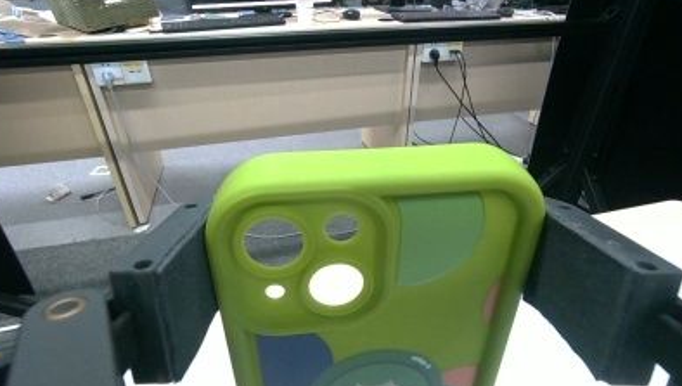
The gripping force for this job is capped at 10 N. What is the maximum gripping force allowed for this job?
10 N
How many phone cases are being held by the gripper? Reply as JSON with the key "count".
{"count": 1}
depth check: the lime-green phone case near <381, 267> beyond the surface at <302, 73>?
no
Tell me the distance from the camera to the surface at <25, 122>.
127 cm
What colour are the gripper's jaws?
The gripper's jaws are dark grey or black.
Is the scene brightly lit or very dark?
Brightly lit
